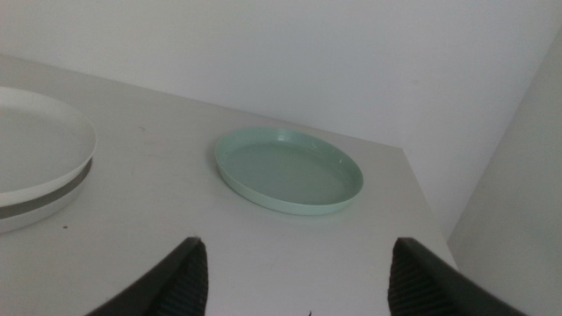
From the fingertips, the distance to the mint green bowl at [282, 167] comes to 39.5 cm.
